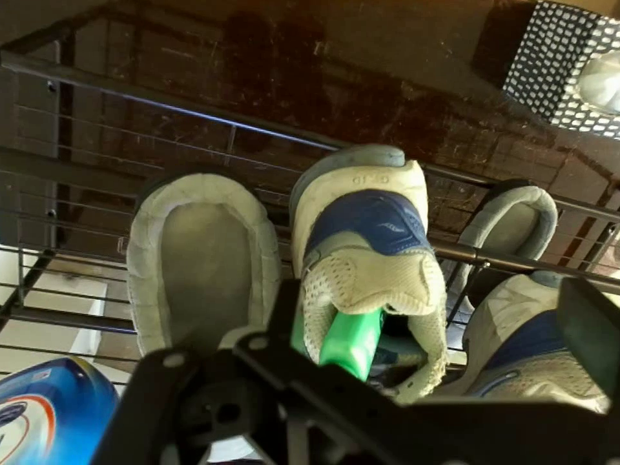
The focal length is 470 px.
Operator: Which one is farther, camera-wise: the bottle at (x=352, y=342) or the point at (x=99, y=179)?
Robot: The point at (x=99, y=179)
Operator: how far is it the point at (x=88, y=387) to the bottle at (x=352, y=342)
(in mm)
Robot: 227 millimeters
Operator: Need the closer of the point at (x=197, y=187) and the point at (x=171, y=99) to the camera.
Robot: The point at (x=197, y=187)
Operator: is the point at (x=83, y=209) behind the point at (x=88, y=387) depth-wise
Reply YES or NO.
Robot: YES
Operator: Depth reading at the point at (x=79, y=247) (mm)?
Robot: 683 millimeters
